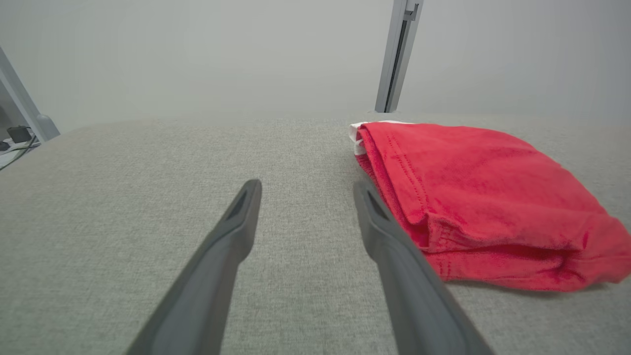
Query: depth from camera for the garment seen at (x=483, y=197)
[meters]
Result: 0.160 meters
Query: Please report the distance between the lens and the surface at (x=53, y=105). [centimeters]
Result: 63.3 centimeters
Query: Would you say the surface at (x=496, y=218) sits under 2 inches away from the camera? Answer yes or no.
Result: no
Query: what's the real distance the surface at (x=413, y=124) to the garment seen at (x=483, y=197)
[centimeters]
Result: 9.7 centimeters
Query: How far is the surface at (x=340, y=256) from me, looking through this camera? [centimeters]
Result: 17.0 centimeters
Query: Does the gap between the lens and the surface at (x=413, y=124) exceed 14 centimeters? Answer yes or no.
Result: yes
